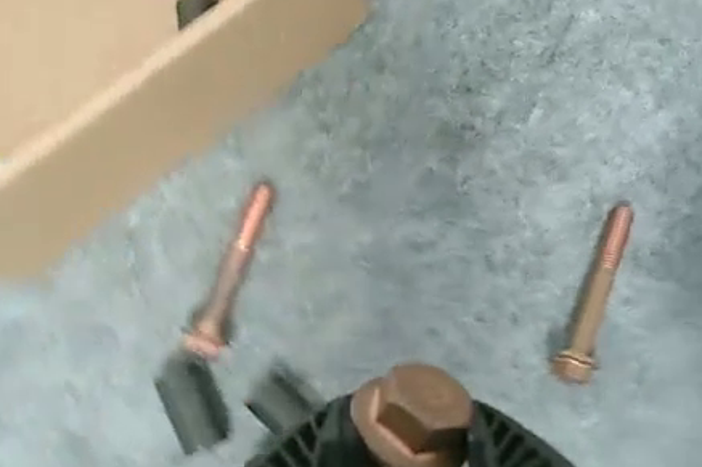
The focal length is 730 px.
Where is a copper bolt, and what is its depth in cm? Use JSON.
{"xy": [572, 365], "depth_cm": 25.2}
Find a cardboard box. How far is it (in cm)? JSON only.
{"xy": [69, 76], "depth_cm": 24.5}
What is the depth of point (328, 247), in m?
0.26
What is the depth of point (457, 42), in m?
0.26
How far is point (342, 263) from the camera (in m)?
0.26
